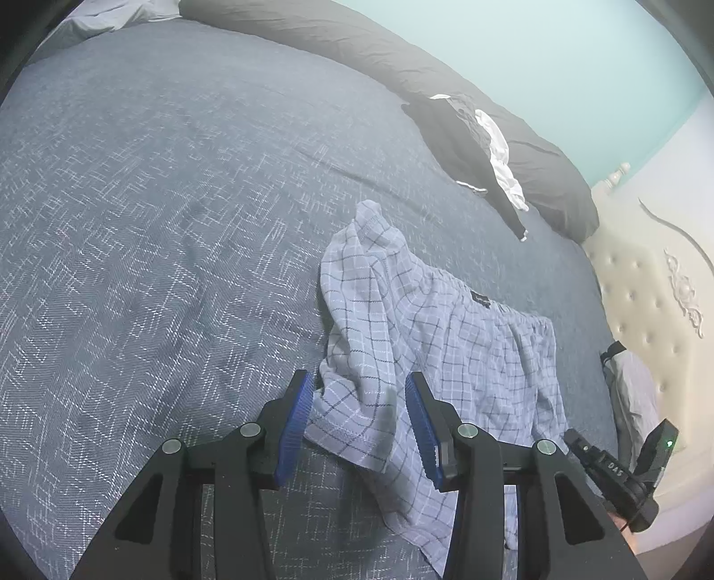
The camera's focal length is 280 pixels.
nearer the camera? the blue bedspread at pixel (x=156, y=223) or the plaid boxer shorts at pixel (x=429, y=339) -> blue bedspread
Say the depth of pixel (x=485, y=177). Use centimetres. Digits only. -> 51
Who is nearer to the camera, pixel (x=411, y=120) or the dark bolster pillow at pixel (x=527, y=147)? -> pixel (x=411, y=120)
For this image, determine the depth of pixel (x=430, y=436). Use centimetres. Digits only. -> 8
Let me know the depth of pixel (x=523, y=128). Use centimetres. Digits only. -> 72
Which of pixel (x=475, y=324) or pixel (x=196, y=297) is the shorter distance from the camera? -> pixel (x=196, y=297)
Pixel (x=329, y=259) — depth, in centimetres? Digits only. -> 18
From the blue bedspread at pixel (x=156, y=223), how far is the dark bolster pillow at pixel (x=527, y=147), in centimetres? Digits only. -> 103
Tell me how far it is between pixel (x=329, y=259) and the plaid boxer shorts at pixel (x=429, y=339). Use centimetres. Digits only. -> 10
